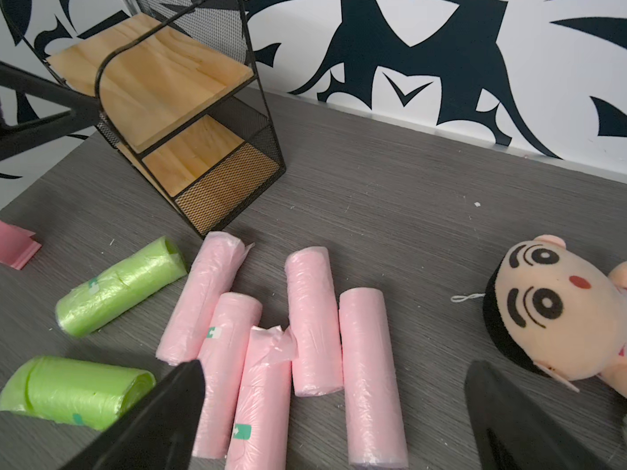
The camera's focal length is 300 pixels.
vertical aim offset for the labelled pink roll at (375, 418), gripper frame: Down: 17.7 cm.
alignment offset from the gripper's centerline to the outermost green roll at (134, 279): Left: 24.8 cm, then down: 14.7 cm.
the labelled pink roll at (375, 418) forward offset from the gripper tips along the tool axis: 9.0 cm.
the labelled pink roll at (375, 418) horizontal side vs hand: Right.
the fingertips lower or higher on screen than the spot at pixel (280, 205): Lower.
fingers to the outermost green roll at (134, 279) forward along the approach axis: 22.0 cm.
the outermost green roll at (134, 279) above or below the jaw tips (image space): Above.
